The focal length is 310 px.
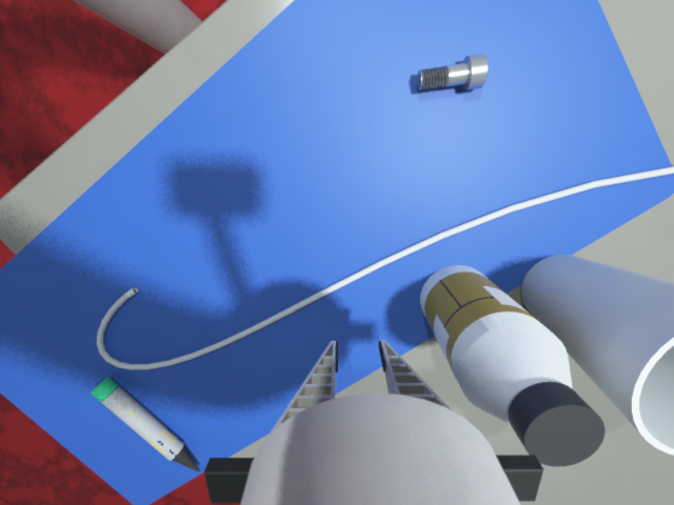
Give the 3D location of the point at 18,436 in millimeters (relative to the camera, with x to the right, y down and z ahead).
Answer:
(-1201, 693, 1187)

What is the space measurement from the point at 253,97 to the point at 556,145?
206mm

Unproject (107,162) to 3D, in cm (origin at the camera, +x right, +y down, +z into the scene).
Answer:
(-16.5, -6.5, 22.7)

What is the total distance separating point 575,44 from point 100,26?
1058 millimetres

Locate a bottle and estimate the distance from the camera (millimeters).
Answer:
(510,365), 141 millimeters

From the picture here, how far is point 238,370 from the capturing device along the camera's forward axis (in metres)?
0.270

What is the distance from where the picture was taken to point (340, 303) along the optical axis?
24.9cm

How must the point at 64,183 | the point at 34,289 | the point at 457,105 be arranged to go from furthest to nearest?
the point at 34,289 → the point at 64,183 → the point at 457,105

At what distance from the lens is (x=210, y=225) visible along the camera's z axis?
9.24 inches

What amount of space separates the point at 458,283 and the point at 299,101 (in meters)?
0.160

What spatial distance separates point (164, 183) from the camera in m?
0.227

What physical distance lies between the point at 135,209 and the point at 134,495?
29.1 cm

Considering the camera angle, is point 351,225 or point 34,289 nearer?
point 351,225

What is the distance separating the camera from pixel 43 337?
26.7cm

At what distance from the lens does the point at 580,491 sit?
0.299 meters

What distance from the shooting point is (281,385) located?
27.3 cm

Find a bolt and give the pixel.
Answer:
[456,74]

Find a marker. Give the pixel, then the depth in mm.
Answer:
(142,422), 272 mm

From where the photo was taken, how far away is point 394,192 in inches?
8.80

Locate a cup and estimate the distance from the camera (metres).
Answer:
(613, 335), 0.149 metres

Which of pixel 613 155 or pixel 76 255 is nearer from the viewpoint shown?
pixel 613 155
